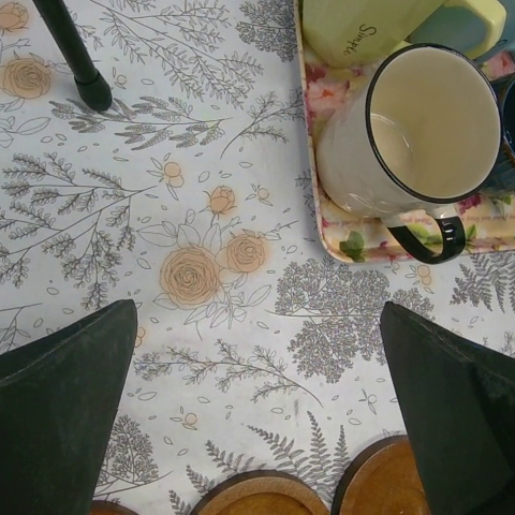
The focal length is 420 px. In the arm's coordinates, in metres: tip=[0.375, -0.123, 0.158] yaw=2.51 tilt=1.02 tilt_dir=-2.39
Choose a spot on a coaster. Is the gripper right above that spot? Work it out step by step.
Coaster: at (380, 483)
Spot straight below the gripper: (202, 311)
Gap right in the image ≈ 0.128 m
Gap up in the image ≈ -0.121 m
Image right, in the arm's axes = (cos(yaw), sin(yaw)) = (cos(2.51), sin(2.51)) = (-0.807, 0.590)
Image up, in the arm's axes = (-sin(yaw), cos(yaw)) = (-0.590, -0.807)
Move = gap right · image right + gap up · image up = 0.128 · (-0.807, 0.590) + (-0.121) · (-0.590, -0.807) = (-0.032, 0.173) m
Target = tip + move = (0.375, -0.123) + (-0.032, 0.173) = (0.343, 0.050) m
Distance to move = √((-0.032)² + 0.173²) = 0.176 m
Lined up (within 0.02 m)? 0.176 ≥ 0.02, so no
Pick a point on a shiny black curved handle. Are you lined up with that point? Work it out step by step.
Shiny black curved handle: at (451, 225)
Spot straight below the gripper: (202, 311)
Gap right in the image ≈ 0.130 m
Gap up in the image ≈ 0.049 m
Image right, in the arm's axes = (cos(yaw), sin(yaw)) = (cos(2.51), sin(2.51)) = (-0.807, 0.590)
Image up, in the arm's axes = (-sin(yaw), cos(yaw)) = (-0.590, -0.807)
Move = gap right · image right + gap up · image up = 0.130 · (-0.807, 0.590) + 0.049 · (-0.590, -0.807) = (-0.134, 0.037) m
Target = tip + move = (0.375, -0.123) + (-0.134, 0.037) = (0.241, -0.086) m
Distance to move = √((-0.134)² + 0.037²) = 0.139 m
Lined up (within 0.02 m)? 0.139 ≥ 0.02, so no
